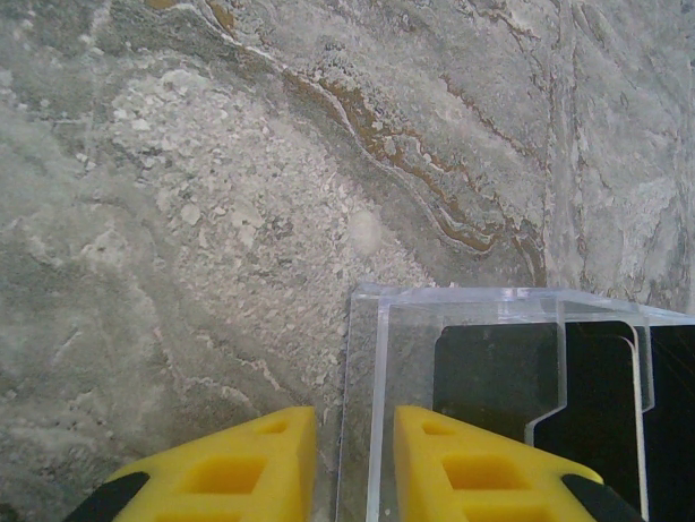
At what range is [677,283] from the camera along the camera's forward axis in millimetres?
318

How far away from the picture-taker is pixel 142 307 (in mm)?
81

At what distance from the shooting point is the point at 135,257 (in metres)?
0.082

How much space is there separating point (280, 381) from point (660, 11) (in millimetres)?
471

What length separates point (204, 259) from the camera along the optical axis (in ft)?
0.296

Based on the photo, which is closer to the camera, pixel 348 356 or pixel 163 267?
pixel 163 267

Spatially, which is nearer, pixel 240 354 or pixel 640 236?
pixel 240 354

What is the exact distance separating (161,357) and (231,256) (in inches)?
0.96

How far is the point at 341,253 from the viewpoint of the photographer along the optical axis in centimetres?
11.4

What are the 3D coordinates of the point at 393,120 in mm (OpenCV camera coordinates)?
(14, -42, 134)

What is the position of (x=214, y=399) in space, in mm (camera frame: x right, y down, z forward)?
(-27, 28, 88)

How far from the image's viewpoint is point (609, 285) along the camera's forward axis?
23.2 centimetres

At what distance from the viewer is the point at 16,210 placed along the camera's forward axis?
2.78 inches

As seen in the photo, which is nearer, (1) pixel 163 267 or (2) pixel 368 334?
(1) pixel 163 267

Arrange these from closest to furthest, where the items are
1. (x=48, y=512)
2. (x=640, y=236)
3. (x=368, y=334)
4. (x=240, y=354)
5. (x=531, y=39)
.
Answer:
(x=48, y=512) < (x=240, y=354) < (x=368, y=334) < (x=531, y=39) < (x=640, y=236)

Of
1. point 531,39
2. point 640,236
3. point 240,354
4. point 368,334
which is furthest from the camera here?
point 640,236

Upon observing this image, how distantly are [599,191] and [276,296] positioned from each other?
0.688 feet

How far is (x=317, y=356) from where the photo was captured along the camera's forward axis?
0.106 meters

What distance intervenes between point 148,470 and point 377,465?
0.215 ft

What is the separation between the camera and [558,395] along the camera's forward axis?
0.302 feet

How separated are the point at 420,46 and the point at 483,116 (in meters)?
0.038

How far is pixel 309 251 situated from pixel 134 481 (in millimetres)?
61

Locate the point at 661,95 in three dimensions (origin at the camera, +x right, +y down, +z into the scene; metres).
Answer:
(0.251, -0.132, 0.351)
